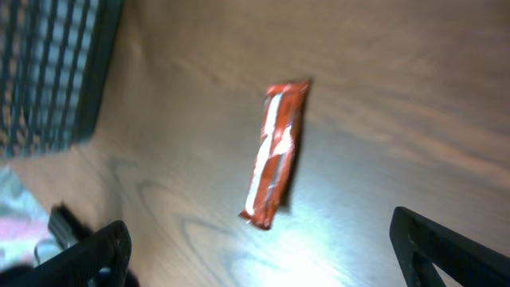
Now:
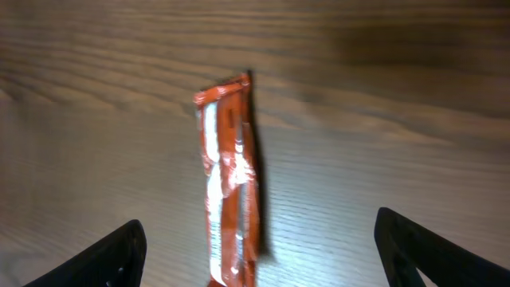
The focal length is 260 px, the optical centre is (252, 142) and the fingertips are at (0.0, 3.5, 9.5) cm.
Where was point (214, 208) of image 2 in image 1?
[260, 165]
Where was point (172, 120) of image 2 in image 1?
[247, 100]
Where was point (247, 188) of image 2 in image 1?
[285, 156]
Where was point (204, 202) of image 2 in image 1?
[254, 159]
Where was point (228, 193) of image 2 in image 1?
[272, 156]
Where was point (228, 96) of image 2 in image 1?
[290, 92]
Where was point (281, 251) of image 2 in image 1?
[295, 207]
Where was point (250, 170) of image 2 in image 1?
[291, 145]
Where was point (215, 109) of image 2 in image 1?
[279, 99]
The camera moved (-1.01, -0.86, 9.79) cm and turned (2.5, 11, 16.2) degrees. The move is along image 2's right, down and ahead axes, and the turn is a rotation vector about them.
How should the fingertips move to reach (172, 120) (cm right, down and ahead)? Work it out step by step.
In image 1: (247, 100)
Lens distortion: small
With the camera's turn undone = (247, 100) rotated by (-2.5, -11, -16.2) degrees = (187, 121)
Shift in x = 187 - 172 = 15 px
Pixels from centre = 187 - 252 = -65 px
Depth = (focal length * move right - pixels from centre * move ahead) / shift = (260 * (-1.01) - (-65) * 9.79) / 15 = (-262.6 - (-636.35)) / 15 = 373.75 / 15 = 24.9 cm
Right of the camera = (x - centre x) * depth / focal length = (172 - 252) * 24.9 / 260 = -7.7 cm
Down from the camera = (y - centre y) * depth / focal length = (120 - 142) * 24.9 / 260 = -2.1 cm
From the fingertips = (right, down, depth) - fingertips = (-7.7, -2.1, 24.9) - (0.0, 3.5, 9.5) = (-7.7, -5.6, 15.4) cm
Between the fingers? no
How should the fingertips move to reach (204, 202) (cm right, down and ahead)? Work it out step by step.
In image 1: (254, 159)
Lens distortion: small
With the camera's turn undone = (254, 159) rotated by (-2.5, -11, -16.2) degrees = (211, 177)
Shift in y = 177 - 202 = -25 px
Pixels from centre = 177 - 142 = 35 px
Depth = (focal length * move down - pixels from centre * move ahead) / shift = (260 * (-0.86) - 35 * 9.79) / (-25) = (-223.6 - 342.65) / (-25) = -566.25 / (-25) = 22.6 cm
Right of the camera = (x - centre x) * depth / focal length = (204 - 252) * 22.6 / 260 = -4.2 cm
Down from the camera = (y - centre y) * depth / focal length = (202 - 142) * 22.6 / 260 = 5.2 cm
From the fingertips = (right, down, depth) - fingertips = (-4.2, 5.2, 22.6) - (0.0, 3.5, 9.5) = (-4.2, 1.7, 13.1) cm
Between the fingers? no
